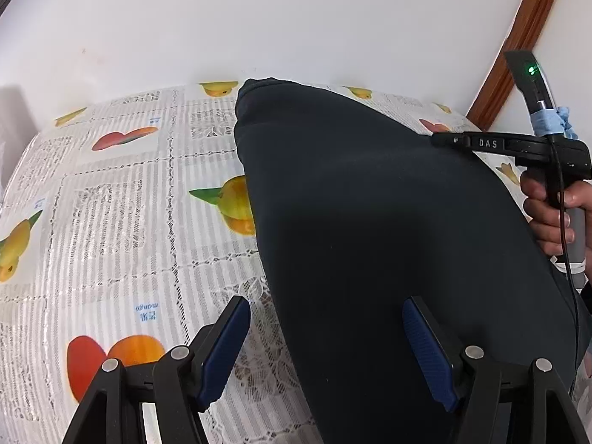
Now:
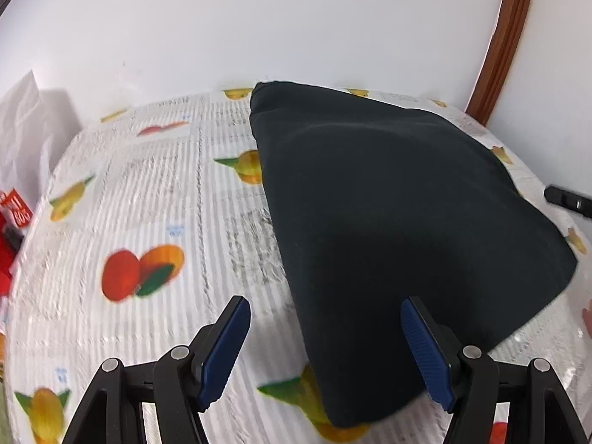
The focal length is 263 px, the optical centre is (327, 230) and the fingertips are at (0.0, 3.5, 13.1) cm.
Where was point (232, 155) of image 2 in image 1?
[214, 184]
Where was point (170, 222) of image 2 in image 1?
[138, 296]
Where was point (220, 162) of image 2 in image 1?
[198, 195]
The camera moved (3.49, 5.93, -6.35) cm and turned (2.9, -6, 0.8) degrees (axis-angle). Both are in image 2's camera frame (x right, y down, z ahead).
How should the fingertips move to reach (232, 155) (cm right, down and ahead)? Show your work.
Match in image 1: (214, 184)
Lens distortion: too large to triangulate
Depth by eye ≈ 27.7 cm
Right of the camera ≈ -10.7 cm
Down from the camera ≈ -8.5 cm
Offset = (right, down, depth) - fingertips = (-10.7, -8.5, 27.7) - (0.0, 3.5, 13.1) = (-10.7, -12.0, 14.6) cm
Is that point where the fingertips would close? no
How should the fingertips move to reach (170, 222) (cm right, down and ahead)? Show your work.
Match in image 1: (138, 296)
Lens distortion: too large to triangulate
Depth by eye ≈ 20.7 cm
Right of the camera ≈ -14.2 cm
Down from the camera ≈ -0.8 cm
Offset = (right, down, depth) - fingertips = (-14.2, -0.8, 20.7) - (0.0, 3.5, 13.1) = (-14.2, -4.3, 7.6) cm
Is that point where the fingertips would close? no
